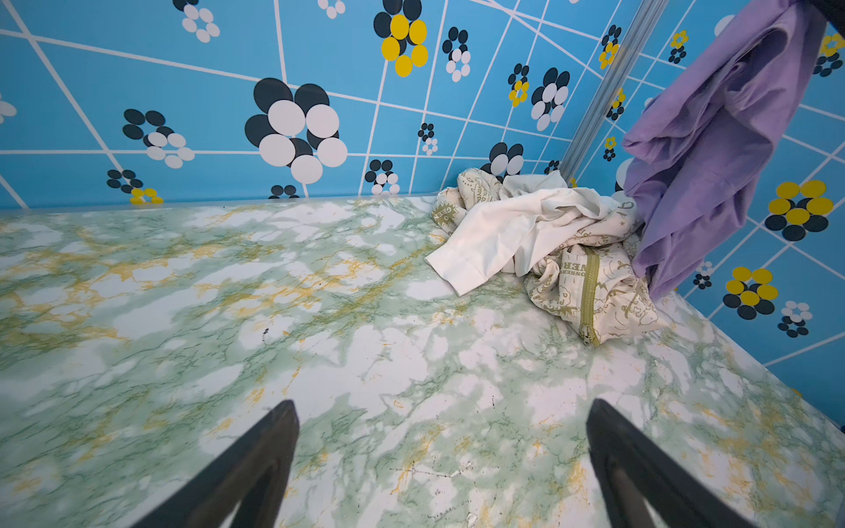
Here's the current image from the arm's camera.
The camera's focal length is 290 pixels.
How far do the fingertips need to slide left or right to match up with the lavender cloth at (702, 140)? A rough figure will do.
319 millimeters to the right

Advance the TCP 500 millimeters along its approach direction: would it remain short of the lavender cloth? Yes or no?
No

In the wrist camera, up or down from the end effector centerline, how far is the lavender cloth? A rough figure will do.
35 millimeters up

